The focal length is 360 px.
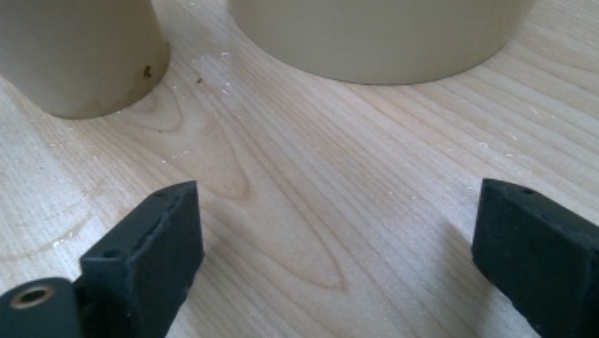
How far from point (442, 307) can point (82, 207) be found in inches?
4.29

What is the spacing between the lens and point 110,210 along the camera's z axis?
10.9 centimetres

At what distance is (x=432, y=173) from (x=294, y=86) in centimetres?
5.8

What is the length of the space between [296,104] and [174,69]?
50mm

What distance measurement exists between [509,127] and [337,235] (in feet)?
0.24

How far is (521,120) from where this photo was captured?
12.3cm

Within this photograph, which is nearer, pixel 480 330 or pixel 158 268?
pixel 158 268

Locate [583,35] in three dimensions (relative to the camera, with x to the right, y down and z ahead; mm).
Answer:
(116, -55, 143)

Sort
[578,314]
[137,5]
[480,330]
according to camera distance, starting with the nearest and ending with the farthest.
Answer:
[578,314], [480,330], [137,5]

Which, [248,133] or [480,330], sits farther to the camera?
[248,133]

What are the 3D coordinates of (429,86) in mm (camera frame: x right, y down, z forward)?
(48, -31, 132)

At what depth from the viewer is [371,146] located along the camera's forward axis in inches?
4.69

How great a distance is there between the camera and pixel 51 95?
4.60 inches

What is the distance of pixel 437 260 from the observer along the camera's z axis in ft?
0.33

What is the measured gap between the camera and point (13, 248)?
104mm

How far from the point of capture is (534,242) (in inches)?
2.69

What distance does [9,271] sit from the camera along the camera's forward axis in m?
0.10

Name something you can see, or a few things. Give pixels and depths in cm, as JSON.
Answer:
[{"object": "cup", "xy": [64, 43], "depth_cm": 10.2}, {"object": "beige pot", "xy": [386, 27], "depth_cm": 11.0}]
